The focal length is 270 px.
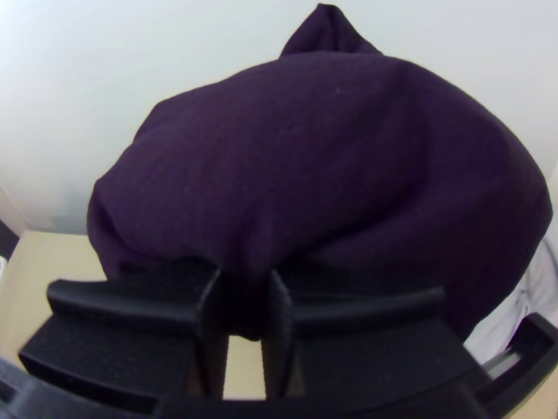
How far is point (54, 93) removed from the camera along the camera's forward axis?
0.336m

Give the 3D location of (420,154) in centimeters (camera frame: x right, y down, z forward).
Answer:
(4.7, -1.6, 7.7)

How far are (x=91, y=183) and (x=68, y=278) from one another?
24.5 cm

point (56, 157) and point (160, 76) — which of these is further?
point (56, 157)

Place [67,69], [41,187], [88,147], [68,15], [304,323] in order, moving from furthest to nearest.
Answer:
1. [41,187]
2. [88,147]
3. [67,69]
4. [68,15]
5. [304,323]

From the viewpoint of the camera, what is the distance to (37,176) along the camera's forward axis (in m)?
0.532

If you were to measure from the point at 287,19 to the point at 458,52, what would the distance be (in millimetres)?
252

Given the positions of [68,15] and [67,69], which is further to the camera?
[67,69]

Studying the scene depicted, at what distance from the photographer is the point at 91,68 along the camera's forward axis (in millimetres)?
308

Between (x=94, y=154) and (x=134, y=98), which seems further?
(x=94, y=154)

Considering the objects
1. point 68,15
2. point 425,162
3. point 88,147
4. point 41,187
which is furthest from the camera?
point 41,187

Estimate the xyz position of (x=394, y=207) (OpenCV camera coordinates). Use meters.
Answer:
(0.036, 0.000, 0.077)

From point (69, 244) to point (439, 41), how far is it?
0.793 m

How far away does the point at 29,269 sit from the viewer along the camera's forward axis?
435 millimetres

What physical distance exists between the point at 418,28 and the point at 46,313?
798mm

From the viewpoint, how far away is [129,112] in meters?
0.380

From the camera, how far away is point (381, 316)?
0.139 feet

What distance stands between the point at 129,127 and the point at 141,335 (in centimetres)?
46.7

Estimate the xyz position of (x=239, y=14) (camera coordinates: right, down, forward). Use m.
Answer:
(-0.042, -0.239, 0.262)

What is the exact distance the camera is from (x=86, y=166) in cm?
48.6

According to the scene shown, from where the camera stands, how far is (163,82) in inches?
13.29

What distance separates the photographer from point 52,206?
638 mm

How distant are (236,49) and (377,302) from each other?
34.8 cm
